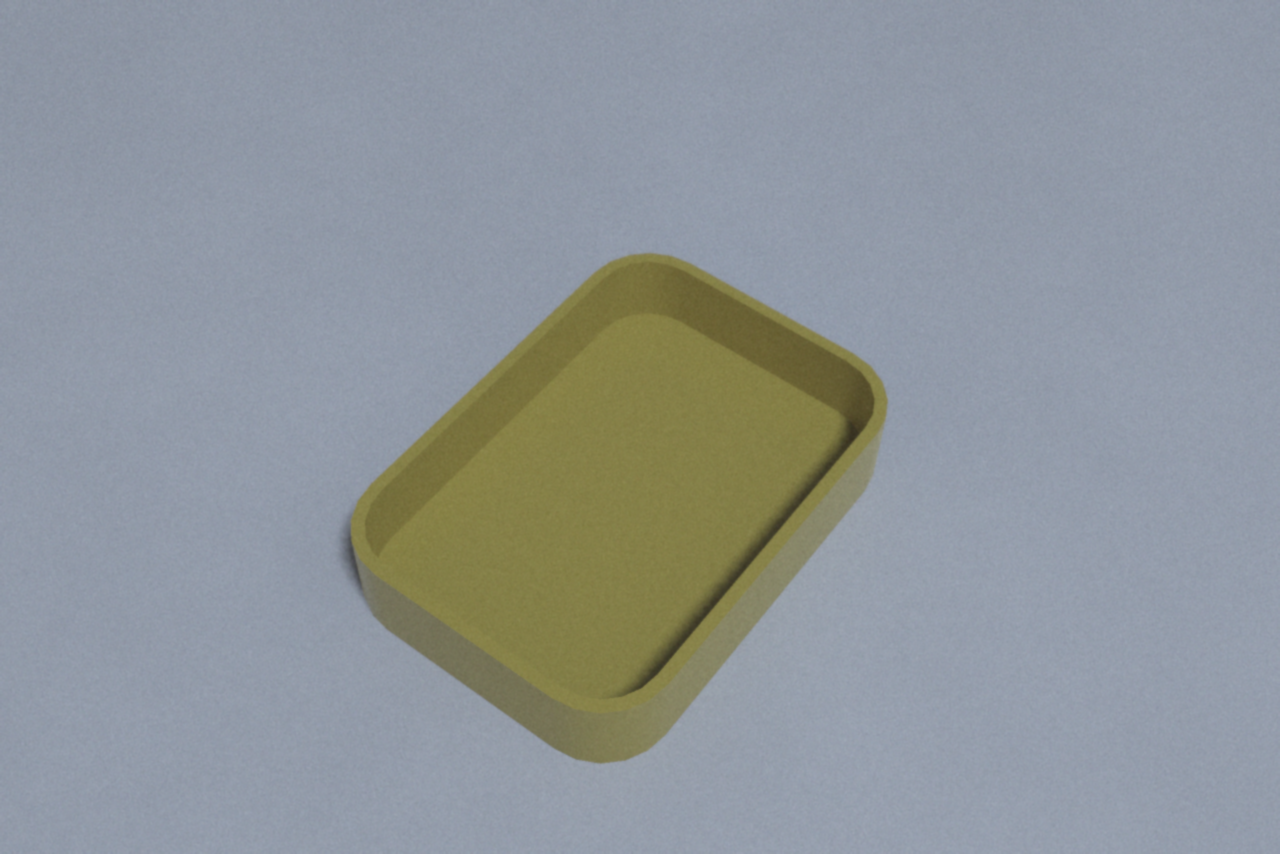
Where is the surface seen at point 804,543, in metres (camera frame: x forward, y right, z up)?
(0.282, 0.029, -0.021)

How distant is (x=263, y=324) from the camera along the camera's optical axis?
323 millimetres

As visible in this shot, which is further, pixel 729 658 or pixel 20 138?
pixel 20 138

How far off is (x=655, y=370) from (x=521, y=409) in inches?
1.10

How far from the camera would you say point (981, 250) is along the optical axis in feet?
1.11

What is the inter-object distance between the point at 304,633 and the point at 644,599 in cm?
6.0

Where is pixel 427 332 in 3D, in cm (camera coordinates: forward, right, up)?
(32.3, -4.3, 1.9)

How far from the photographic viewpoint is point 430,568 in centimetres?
28.5

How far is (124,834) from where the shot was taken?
0.842 ft

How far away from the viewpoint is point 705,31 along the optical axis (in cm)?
38.2

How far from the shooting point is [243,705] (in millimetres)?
271

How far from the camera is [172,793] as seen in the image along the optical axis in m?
0.26

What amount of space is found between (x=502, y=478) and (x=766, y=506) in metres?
0.05

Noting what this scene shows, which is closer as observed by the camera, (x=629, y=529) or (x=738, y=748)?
(x=738, y=748)

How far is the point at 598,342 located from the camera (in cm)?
31.8

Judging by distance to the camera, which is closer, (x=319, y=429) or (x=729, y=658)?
(x=729, y=658)

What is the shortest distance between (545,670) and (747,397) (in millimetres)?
71

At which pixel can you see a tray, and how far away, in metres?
[619, 502], 0.294 metres
